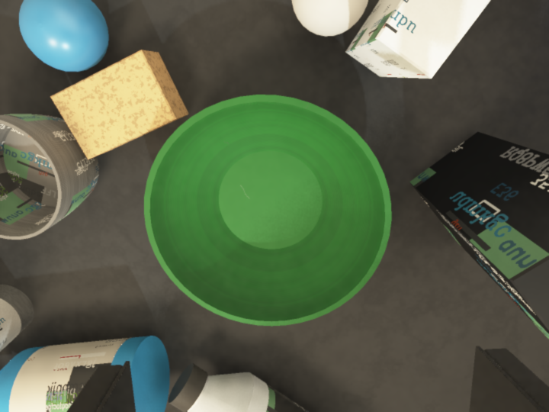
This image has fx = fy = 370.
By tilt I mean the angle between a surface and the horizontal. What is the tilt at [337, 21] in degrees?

50 degrees

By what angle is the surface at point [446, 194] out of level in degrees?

90 degrees

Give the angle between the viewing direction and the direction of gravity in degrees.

20 degrees

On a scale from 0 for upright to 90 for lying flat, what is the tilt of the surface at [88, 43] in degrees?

27 degrees

